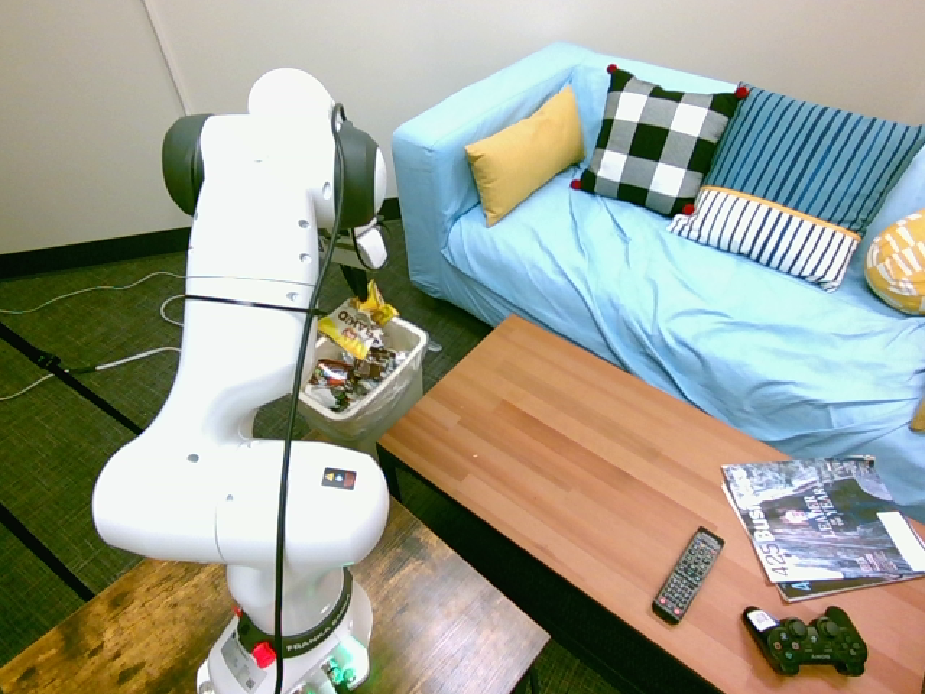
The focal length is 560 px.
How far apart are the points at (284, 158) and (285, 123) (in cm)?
4.1
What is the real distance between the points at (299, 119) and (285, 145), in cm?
4.5
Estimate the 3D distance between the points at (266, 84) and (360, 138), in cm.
14.0
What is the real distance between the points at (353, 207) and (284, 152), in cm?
8.2
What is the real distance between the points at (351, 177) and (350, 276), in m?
0.625
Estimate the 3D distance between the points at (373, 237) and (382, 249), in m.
0.029
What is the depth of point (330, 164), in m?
0.549
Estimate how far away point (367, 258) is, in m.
1.063
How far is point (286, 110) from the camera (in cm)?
60.5
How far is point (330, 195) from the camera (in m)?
0.560
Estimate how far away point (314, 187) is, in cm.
55.3
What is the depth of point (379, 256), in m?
1.073
